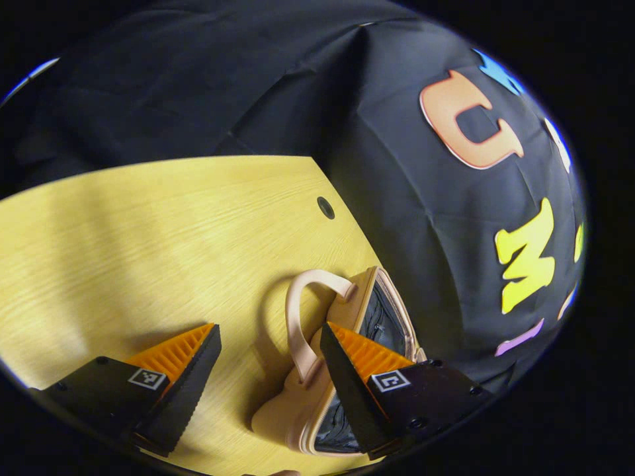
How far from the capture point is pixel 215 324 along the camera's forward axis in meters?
0.107

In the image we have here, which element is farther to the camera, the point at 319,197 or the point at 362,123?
the point at 362,123

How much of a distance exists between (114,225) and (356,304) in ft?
0.680

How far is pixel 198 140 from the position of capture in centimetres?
43.7

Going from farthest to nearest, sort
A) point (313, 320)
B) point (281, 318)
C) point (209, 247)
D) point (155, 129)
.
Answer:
1. point (155, 129)
2. point (313, 320)
3. point (281, 318)
4. point (209, 247)

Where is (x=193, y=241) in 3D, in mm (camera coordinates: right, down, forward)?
(-86, 3, 128)

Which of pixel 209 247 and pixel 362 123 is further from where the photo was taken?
pixel 362 123

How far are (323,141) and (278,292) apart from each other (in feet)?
1.483

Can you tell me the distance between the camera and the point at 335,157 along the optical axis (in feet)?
1.605

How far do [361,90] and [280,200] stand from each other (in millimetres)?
419

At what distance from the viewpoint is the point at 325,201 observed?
0.380 meters

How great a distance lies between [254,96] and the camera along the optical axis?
1.253ft

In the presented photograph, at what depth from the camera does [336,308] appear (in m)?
0.214

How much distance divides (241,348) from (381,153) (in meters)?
0.502

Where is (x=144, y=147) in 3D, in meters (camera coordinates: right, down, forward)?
(-0.432, -0.280, 0.354)

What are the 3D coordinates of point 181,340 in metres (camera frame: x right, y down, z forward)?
(-0.070, 0.064, 0.082)

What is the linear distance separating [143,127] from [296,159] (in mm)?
401

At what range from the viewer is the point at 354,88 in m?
0.387

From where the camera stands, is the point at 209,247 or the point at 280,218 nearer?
the point at 209,247

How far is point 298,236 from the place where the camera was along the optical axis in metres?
0.246

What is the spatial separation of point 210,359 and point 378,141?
532 millimetres

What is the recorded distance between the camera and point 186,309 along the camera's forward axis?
4.04 inches

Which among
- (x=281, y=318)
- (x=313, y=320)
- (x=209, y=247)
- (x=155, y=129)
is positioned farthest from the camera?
(x=155, y=129)
